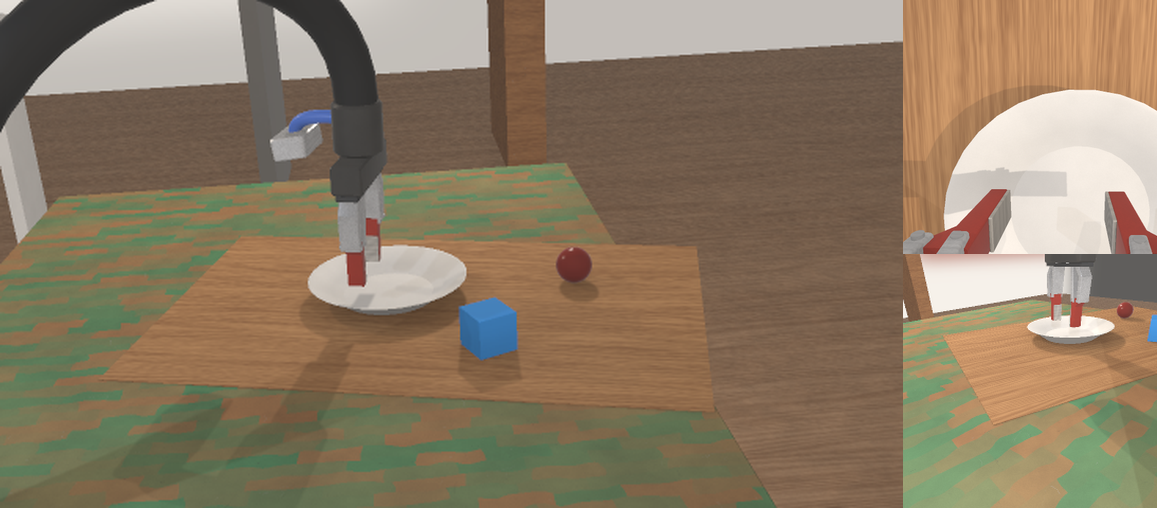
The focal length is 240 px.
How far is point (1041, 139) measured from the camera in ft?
0.511

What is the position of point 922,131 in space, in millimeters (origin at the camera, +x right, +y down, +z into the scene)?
(-74, 3, 181)

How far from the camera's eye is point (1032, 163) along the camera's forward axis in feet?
0.539

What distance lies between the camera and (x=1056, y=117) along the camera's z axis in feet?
0.477

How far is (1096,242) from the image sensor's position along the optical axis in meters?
0.163

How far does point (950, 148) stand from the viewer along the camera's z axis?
0.587 feet

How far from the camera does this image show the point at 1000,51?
0.533 ft

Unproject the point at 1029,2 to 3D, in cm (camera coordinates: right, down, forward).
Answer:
(0.0, -8.0, 15.5)

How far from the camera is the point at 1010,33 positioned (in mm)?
160

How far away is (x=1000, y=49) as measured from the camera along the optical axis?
0.533ft

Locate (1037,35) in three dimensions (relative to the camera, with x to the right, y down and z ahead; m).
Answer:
(0.005, -0.060, 0.156)

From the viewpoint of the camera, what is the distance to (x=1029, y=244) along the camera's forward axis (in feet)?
0.569
